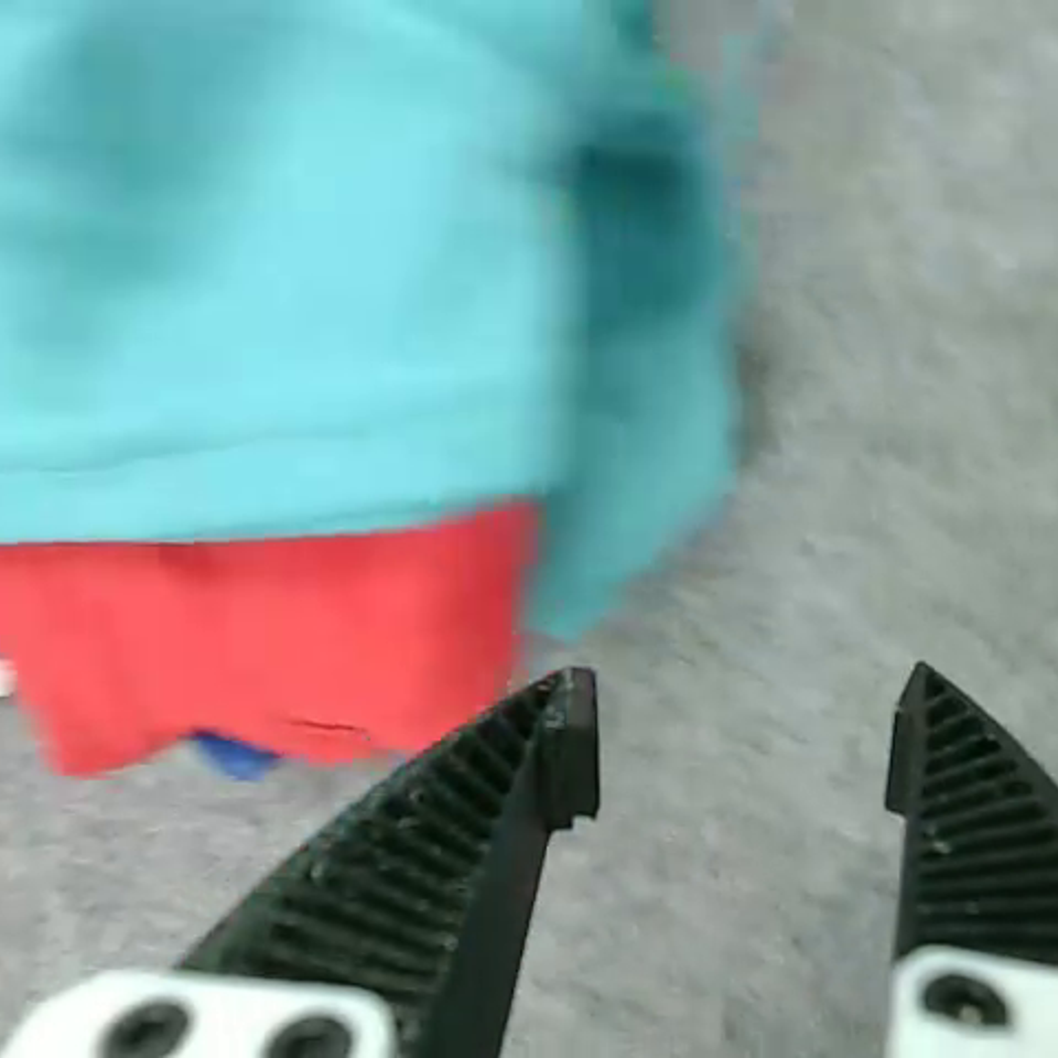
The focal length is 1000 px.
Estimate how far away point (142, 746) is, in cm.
18.5
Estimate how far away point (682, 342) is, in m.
0.197
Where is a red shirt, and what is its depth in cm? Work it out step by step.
Location: (256, 627)
Opposite edges: (10, 666), (511, 625)
Size in the image = √((511 − 10)² + (666 − 625)²) = 503 px
Actual size ≈ 8.3 cm
Depth = focal length × actual size ÷ size in the image = 1000 × 8.3 ÷ 503 = 16.5 cm
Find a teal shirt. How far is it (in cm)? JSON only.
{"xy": [278, 243], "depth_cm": 12.5}
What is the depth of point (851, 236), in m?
0.232
